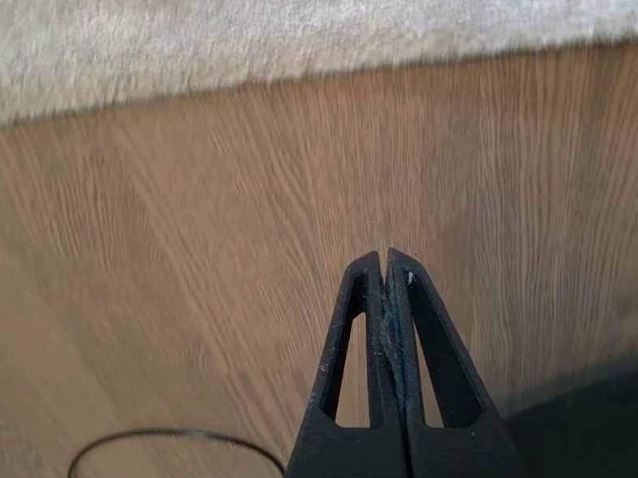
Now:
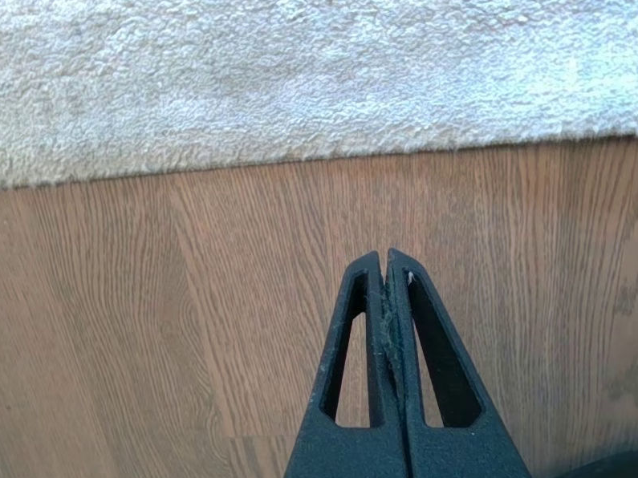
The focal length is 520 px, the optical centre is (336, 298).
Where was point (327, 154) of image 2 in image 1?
[297, 75]
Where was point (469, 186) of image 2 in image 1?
[474, 101]
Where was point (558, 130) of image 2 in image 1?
[589, 31]
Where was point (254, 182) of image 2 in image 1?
[213, 112]
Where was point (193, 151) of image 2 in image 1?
[131, 80]
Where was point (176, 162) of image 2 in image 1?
[112, 95]
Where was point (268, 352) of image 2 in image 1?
[253, 293]
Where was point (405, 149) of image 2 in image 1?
[394, 64]
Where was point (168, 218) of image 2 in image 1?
[116, 160]
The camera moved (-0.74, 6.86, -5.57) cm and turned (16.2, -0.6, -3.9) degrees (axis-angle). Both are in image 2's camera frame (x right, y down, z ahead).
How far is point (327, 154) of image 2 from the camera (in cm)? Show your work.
In image 1: (297, 75)
Lens distortion: small
With the camera's turn undone = (297, 75) rotated by (-16.2, 0.6, 3.9) degrees = (315, 232)
Shift in y = 232 - 154 = 78 px
Pixels from centre = 232 - 298 = -66 px
Depth = (focal length · move down - pixels from centre · move ahead) / shift = (520 · 6.86 - (-66) · (-5.57)) / 78 = (3567.2 - 367.62) / 78 = 3199.58 / 78 = 41.0 cm
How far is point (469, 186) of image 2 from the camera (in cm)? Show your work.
In image 1: (474, 101)
Lens distortion: small
With the camera's turn undone = (474, 101) rotated by (-16.2, 0.6, 3.9) degrees = (479, 265)
Shift in y = 265 - 186 = 79 px
Pixels from centre = 265 - 298 = -33 px
Depth = (focal length · move down - pixels from centre · move ahead) / shift = (520 · 6.86 - (-33) · (-5.57)) / 79 = (3567.2 - 183.81) / 79 = 3383.39 / 79 = 42.8 cm
